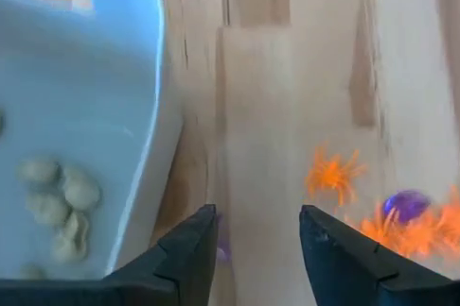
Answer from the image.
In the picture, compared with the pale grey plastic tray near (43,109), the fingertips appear lower.
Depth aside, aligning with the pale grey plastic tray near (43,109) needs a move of 11.6 cm left and 2.9 cm up.
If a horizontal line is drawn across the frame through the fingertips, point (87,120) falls above it.
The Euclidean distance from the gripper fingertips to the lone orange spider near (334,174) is 7.0 cm.
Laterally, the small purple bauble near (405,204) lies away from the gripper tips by 7.9 cm right.
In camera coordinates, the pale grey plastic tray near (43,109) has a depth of 16.8 cm.
